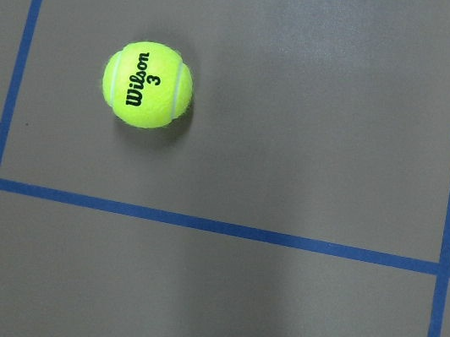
27 millimetres of clearance, enough for the Wilson tennis ball @ [147, 78]? Return JSON.
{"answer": false}

